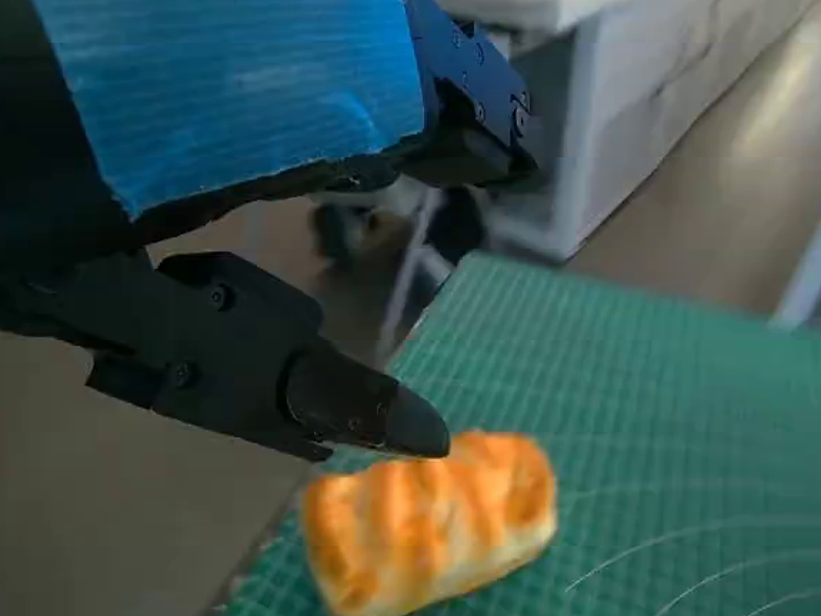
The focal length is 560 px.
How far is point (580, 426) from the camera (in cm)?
31.4
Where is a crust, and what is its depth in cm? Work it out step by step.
Location: (427, 523)
Endpoints: (309, 562), (555, 488)
Apparent size = √((555 − 309)² + (562 − 488)²) = 257 px
Real size ≈ 9.9 cm
Distance = focal length × real size ÷ apparent size = 560 × 9.9 ÷ 257 = 21.6 cm
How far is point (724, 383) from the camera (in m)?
0.339
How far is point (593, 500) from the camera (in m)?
0.279
